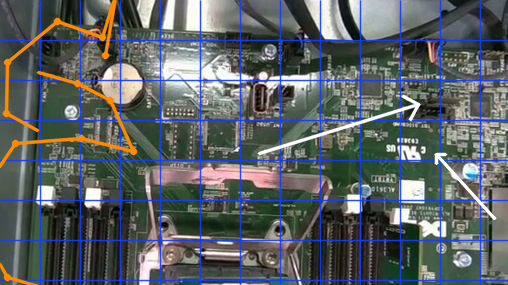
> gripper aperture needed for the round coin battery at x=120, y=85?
0.021 m
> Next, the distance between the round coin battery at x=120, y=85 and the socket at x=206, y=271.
0.096 m
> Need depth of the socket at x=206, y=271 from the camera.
0.163 m
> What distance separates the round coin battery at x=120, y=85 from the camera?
0.172 m
